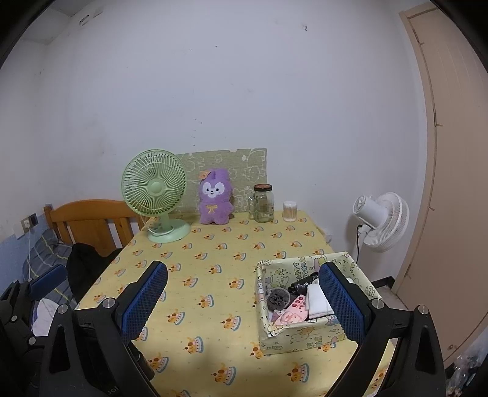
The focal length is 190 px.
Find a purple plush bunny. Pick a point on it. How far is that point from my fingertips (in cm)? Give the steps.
Where the fingertips would meet: at (244, 262), depth ≈ 12.9 cm
Purple plush bunny: at (215, 198), depth ≈ 72.4 cm
Forward = object depth - fingertip depth = 72.4 - 12.9 = 59.5 cm
Right of the fingertips ≈ -10.7 cm
Down from the fingertips ≈ -8.1 cm
Total distance = sqrt(forward^2 + right^2 + down^2) = sqrt(59.5^2 + (-10.7)^2 + (-8.1)^2) = 61.0 cm
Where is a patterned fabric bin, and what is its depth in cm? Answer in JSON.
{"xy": [308, 333], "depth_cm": 21.8}
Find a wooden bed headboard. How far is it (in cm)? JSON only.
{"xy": [91, 220], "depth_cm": 81.8}
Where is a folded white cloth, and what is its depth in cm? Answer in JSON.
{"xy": [317, 301], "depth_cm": 27.3}
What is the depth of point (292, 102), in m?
0.684
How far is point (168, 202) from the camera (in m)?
0.576
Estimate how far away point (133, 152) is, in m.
0.739
